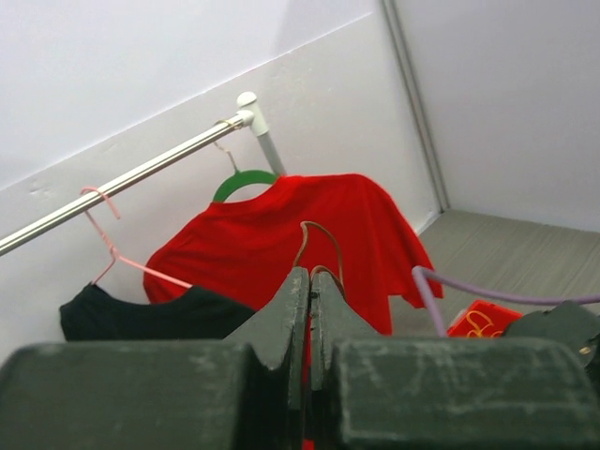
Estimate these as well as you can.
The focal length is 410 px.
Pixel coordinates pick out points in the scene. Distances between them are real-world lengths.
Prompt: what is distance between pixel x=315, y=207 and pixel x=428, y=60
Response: Roughly 56.0 centimeters.

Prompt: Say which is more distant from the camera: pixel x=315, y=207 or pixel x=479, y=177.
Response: Pixel x=479, y=177 lies farther out.

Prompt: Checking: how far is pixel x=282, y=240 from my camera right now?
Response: Roughly 67.7 centimeters.

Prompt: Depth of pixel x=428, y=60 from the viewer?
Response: Pixel x=428, y=60 sits about 97.2 centimeters away.

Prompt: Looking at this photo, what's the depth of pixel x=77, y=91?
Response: 65.9 centimeters or so.

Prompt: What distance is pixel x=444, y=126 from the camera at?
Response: Maybe 104.3 centimeters.

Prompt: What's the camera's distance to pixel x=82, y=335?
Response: The depth is 63.8 centimeters.

